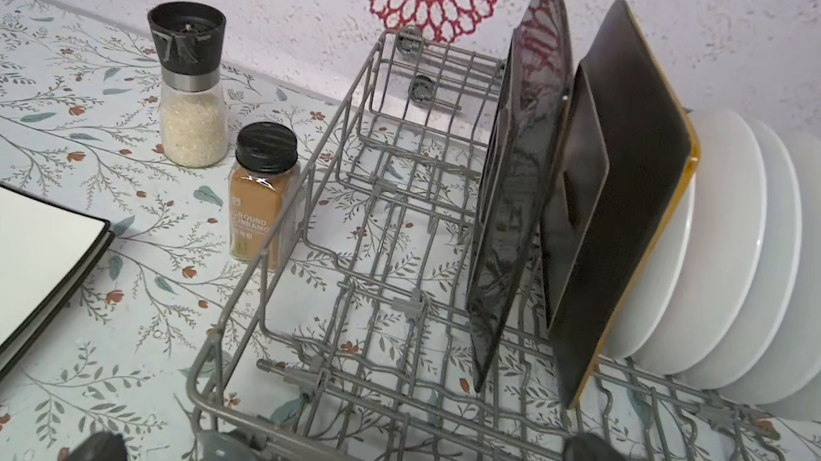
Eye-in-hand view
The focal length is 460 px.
Q1. Right or left: which direction should I push the orange spice jar to widen its gap from the photo's centre line? Return JSON.
A1. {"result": "left"}

Q2. Which side of the gripper, from the camera's view, would an incorrect description put the orange spice jar on, left or right? Return JSON.
A2. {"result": "right"}

